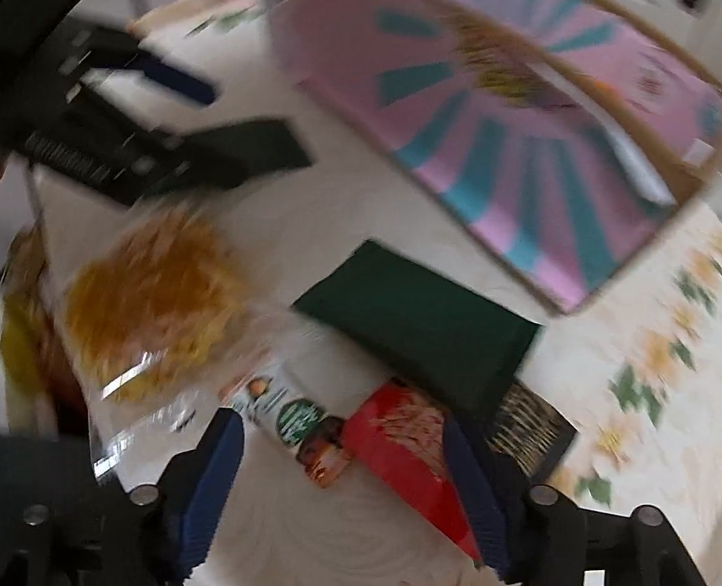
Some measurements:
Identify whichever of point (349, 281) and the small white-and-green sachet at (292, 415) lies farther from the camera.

point (349, 281)

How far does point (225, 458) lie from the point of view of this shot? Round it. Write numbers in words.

nine centimetres

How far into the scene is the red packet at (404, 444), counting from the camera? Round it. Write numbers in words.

thirteen centimetres

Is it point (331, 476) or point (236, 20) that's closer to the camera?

point (331, 476)

